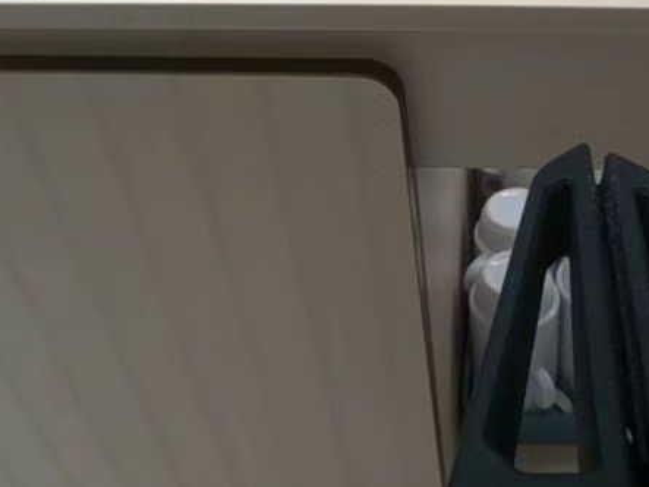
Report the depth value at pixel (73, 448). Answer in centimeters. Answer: 77cm.
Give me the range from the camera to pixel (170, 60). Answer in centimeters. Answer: 50cm.
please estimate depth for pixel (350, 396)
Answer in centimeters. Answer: 66cm.
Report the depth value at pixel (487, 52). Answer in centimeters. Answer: 47cm.
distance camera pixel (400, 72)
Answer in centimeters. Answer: 49cm.
